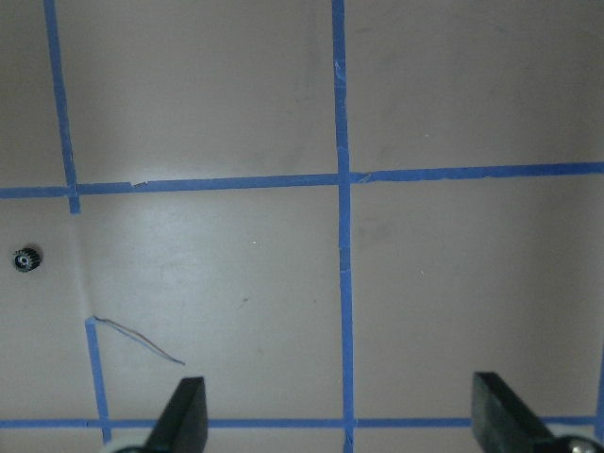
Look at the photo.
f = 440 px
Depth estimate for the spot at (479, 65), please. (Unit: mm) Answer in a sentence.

Judging by eye, the spot at (479, 65) is 360 mm from the camera.

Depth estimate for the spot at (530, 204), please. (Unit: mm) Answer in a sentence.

Judging by eye, the spot at (530, 204) is 380 mm from the camera.

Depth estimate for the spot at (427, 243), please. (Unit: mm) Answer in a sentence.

Judging by eye, the spot at (427, 243) is 392 mm from the camera.

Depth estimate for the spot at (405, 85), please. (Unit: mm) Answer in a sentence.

Judging by eye, the spot at (405, 85) is 367 mm from the camera.

